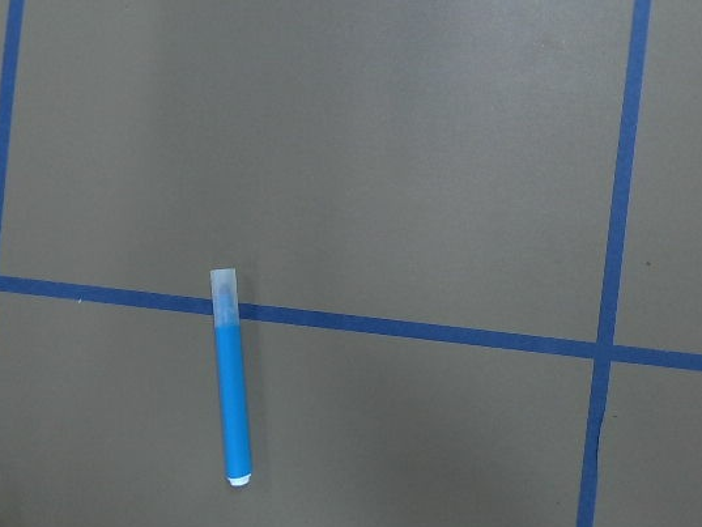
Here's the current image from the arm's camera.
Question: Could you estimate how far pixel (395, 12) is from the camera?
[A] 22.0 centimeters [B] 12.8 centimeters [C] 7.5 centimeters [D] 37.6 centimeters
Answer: [D] 37.6 centimeters

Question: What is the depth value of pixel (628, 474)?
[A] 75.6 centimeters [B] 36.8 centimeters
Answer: [B] 36.8 centimeters

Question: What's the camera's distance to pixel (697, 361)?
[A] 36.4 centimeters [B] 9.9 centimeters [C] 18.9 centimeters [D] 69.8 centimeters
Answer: [A] 36.4 centimeters

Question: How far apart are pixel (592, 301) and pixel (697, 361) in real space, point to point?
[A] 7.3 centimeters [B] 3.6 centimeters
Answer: [A] 7.3 centimeters

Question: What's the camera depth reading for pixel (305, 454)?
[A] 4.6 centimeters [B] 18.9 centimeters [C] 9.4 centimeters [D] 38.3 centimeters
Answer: [D] 38.3 centimeters

